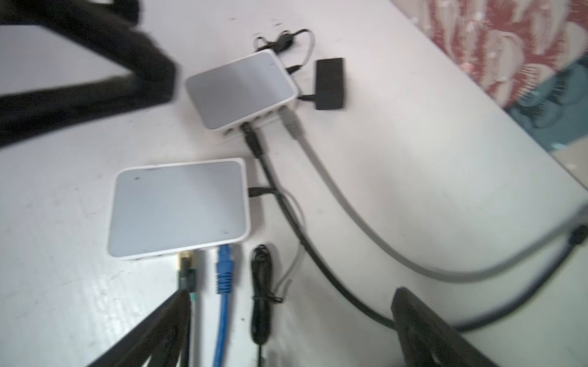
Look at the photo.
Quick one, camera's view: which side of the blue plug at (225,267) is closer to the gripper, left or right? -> right
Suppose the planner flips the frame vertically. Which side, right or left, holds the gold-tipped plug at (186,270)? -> left
